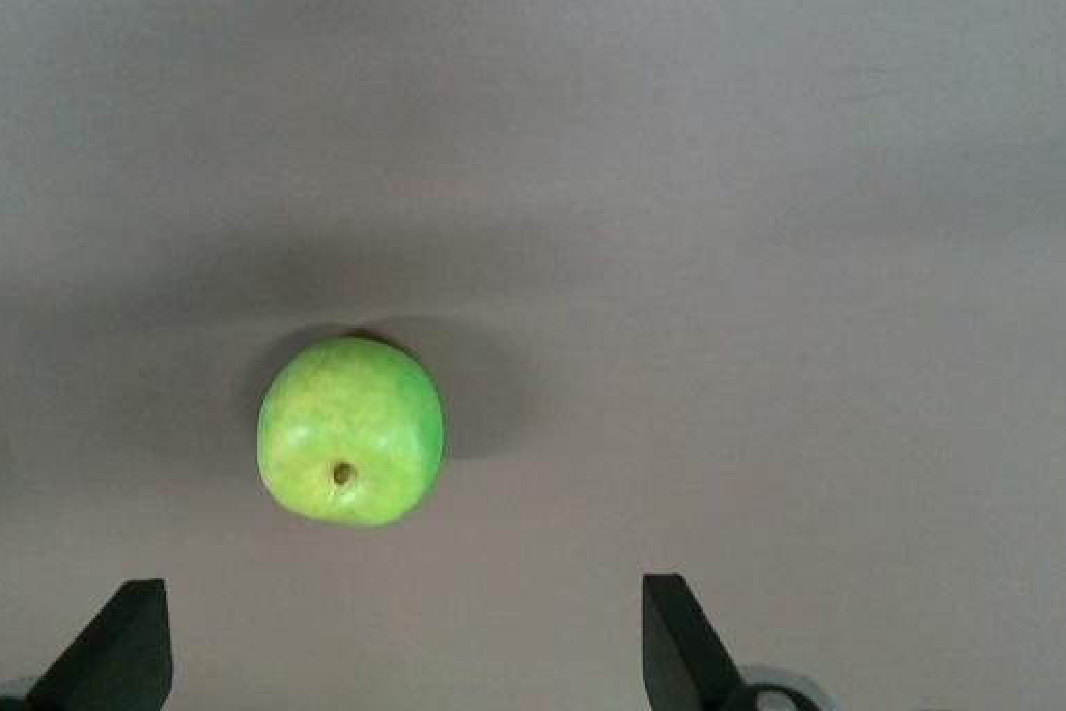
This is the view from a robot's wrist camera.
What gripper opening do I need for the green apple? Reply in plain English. The green apple is roughly 2.9 inches across.
